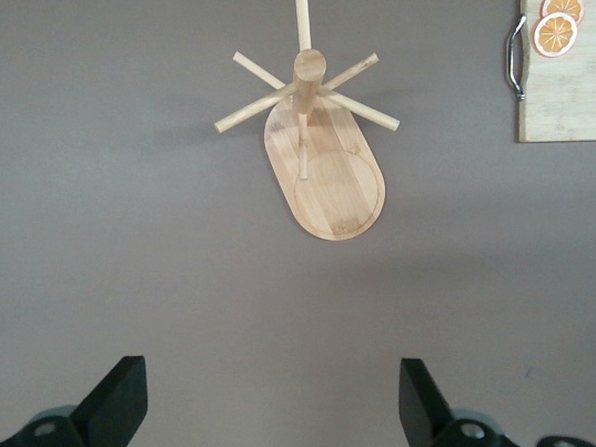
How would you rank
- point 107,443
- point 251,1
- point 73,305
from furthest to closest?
point 73,305 → point 251,1 → point 107,443

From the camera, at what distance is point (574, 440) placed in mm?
101

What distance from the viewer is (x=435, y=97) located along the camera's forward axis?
611mm

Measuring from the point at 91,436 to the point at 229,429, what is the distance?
0.600 m

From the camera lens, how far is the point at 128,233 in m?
0.619

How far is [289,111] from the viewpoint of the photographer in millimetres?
596

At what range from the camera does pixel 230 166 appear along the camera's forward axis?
0.613 meters

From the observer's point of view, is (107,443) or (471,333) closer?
(107,443)

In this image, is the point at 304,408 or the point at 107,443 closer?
the point at 107,443

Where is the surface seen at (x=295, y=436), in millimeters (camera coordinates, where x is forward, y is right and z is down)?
(661, -3, 328)

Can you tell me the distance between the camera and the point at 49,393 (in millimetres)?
642

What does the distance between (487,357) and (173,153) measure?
0.558m

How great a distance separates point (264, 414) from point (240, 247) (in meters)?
0.259

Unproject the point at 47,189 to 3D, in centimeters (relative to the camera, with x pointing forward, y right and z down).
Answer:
(60.9, -35.7, -4.9)

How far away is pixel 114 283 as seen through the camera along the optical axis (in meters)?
0.626

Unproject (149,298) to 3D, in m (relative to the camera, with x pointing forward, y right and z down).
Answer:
(0.630, -0.218, 0.111)

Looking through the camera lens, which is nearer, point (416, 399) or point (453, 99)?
point (416, 399)

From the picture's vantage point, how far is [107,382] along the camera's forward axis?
13.3 cm

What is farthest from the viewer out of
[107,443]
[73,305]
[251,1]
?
[73,305]

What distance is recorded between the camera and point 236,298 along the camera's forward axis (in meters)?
0.634

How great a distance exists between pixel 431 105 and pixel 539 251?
27.2 centimetres

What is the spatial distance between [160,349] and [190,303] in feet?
0.279

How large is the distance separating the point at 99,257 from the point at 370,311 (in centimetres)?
40.4
